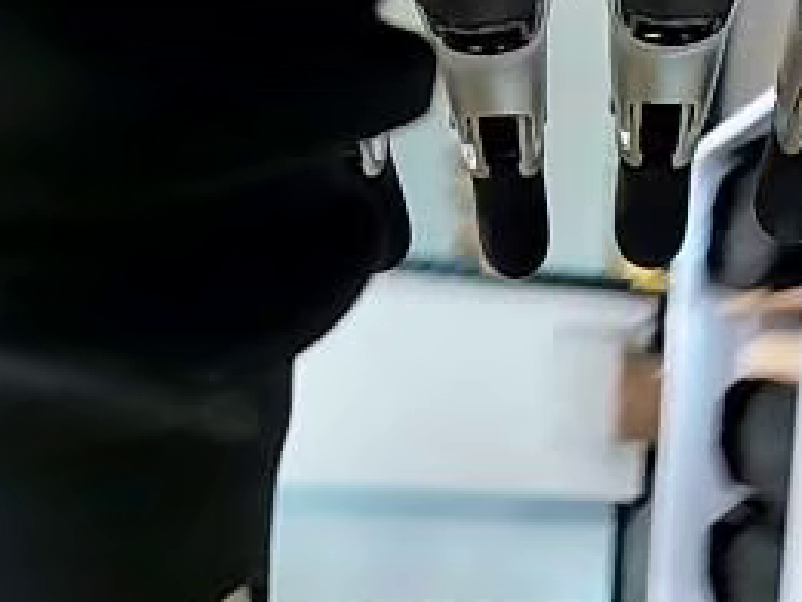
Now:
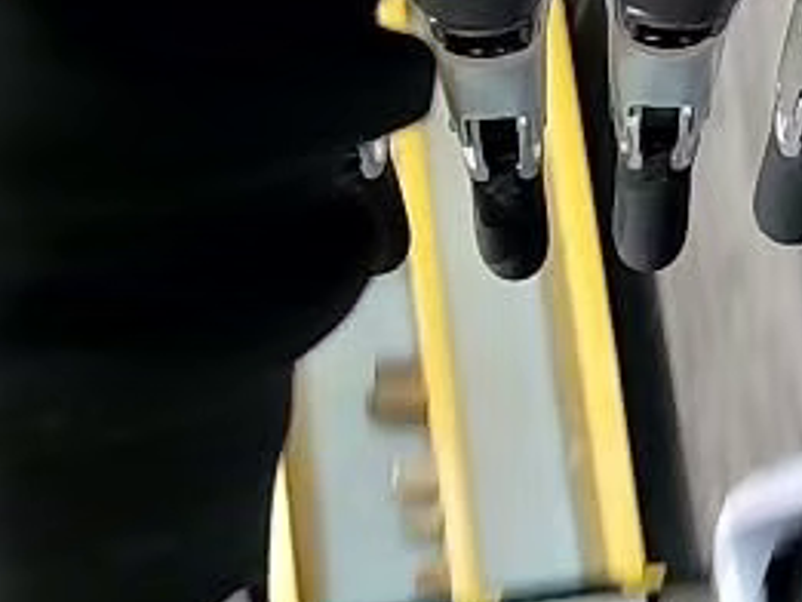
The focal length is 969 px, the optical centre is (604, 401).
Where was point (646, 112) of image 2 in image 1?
on the gripper
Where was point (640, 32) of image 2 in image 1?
on the gripper
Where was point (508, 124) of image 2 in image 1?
on the gripper
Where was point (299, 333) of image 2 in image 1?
on the gripper
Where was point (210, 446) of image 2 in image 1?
on the gripper
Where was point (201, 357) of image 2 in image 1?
on the gripper
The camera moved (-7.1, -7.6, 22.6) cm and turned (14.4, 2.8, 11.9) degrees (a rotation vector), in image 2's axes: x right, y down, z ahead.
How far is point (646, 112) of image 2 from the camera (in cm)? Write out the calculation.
In image 1: it moves with the camera, so can't triangulate
Depth ~ 16.2 cm
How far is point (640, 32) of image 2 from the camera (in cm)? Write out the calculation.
In image 1: it moves with the camera, so can't triangulate
Depth ~ 14.1 cm
